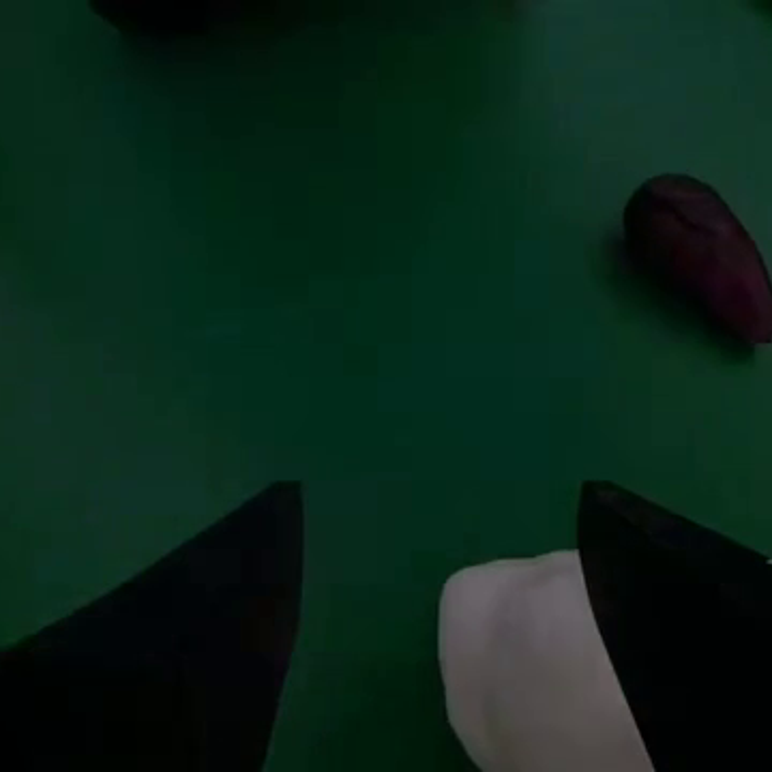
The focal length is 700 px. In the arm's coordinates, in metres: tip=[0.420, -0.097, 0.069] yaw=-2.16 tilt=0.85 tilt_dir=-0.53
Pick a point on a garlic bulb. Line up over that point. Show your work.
Garlic bulb: at (526, 665)
Spot straight below the gripper: (445, 604)
Offset right in the picture ≈ 0.016 m
Offset up in the picture ≈ -0.018 m
Picture right, in the arm's axes = (cos(yaw), sin(yaw)) = (cos(-2.16), sin(-2.16)) = (-0.556, -0.831)
Picture up, in the arm's axes = (-sin(yaw), cos(yaw)) = (0.831, -0.556)
Move = offset right × picture right + offset up × picture up = 0.016 × (-0.556, -0.831) + (-0.018) × (0.831, -0.556) = (-0.024, -0.003) m
Goal = tip + move = (0.420, -0.097) + (-0.024, -0.003) = (0.396, -0.100) m
Distance to move = √((-0.024)² + (-0.003)²) = 0.024 m
Lined up already (within 0.02 m)? 0.024 ≥ 0.02, so no
